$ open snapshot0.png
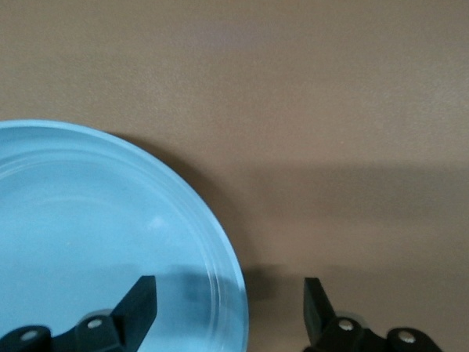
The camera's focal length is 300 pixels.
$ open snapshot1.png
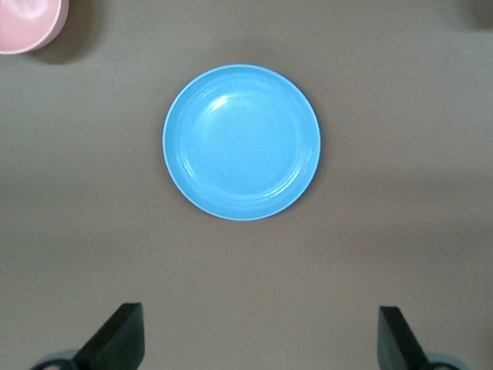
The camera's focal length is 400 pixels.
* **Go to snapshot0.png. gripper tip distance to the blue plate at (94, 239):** 3 inches
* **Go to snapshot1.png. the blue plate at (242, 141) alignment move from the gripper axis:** 2 inches left, then 2 inches up
